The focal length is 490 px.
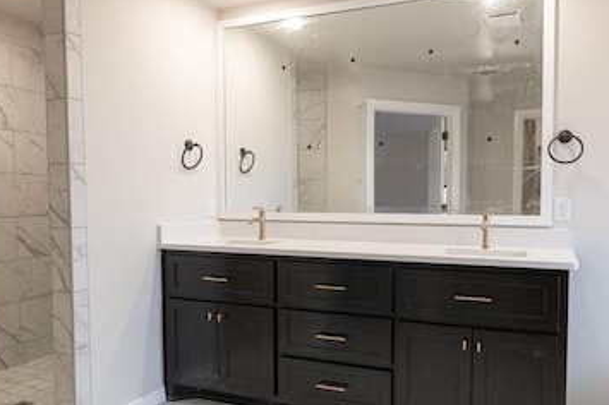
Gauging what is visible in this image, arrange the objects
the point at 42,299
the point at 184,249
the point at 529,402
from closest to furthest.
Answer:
the point at 529,402 → the point at 184,249 → the point at 42,299

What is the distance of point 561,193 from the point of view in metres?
2.36

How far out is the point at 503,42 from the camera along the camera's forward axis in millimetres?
2517

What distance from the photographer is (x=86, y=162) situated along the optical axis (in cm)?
242

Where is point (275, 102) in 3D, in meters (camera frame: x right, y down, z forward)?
(-0.17, -0.64, 3.21)

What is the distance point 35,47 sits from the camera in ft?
12.6

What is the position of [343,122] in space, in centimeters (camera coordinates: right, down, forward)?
(26, -49, 301)

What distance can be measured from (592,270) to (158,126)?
2425 mm

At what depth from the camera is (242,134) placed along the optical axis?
3270 mm

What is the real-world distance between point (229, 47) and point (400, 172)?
1.41 m

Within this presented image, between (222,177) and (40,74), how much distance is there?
66.4 inches

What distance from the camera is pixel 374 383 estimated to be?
227cm

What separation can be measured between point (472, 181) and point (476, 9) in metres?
0.92

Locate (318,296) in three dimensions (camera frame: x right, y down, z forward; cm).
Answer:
(8, 46, 241)

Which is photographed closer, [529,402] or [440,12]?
[529,402]

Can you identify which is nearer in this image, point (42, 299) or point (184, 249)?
point (184, 249)

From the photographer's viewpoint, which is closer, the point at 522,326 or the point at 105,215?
the point at 522,326

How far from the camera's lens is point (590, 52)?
2.31 m

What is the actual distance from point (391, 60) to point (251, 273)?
4.78ft

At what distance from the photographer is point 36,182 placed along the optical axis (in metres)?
3.82

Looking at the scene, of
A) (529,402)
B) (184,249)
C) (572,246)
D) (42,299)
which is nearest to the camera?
(529,402)

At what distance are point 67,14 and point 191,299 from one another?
149 centimetres

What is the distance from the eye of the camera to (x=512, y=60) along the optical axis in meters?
2.49
